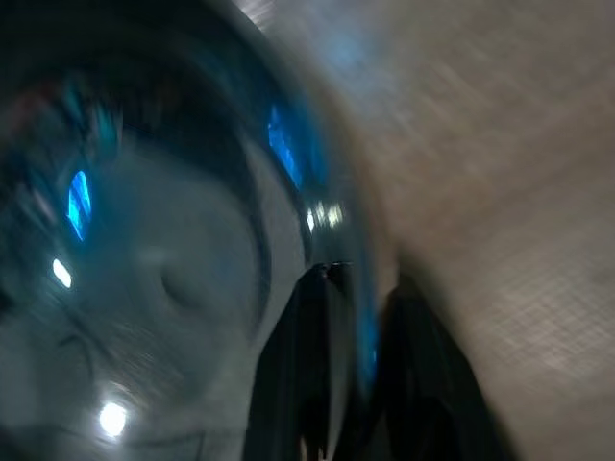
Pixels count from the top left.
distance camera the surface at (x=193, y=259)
About 12.4 cm.
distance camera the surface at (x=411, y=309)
About 7.4 cm.
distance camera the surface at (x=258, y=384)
About 7.8 cm.
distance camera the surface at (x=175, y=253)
About 12.4 cm.
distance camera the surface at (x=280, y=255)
About 11.6 cm.
